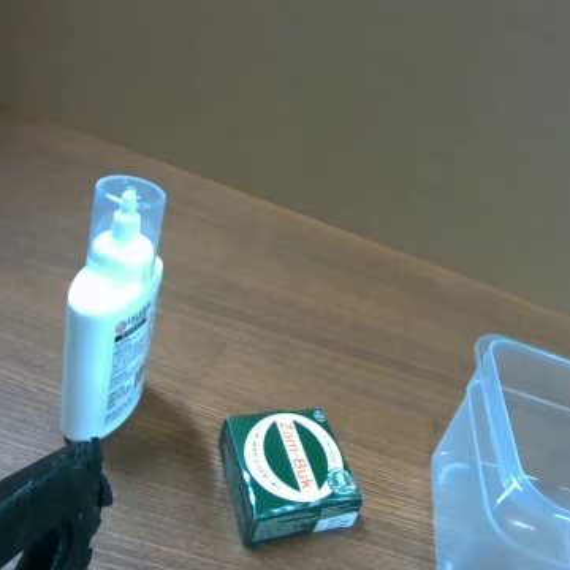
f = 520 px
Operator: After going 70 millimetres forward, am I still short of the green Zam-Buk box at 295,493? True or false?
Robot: true
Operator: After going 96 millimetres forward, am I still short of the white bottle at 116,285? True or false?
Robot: true
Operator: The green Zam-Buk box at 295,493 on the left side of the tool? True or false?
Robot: true
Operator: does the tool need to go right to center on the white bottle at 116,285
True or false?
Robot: false
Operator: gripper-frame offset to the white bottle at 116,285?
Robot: 106 millimetres to the left / 29 millimetres down / 135 millimetres forward
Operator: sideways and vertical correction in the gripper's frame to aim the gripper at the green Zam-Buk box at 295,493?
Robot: 29 millimetres to the left / 135 millimetres down
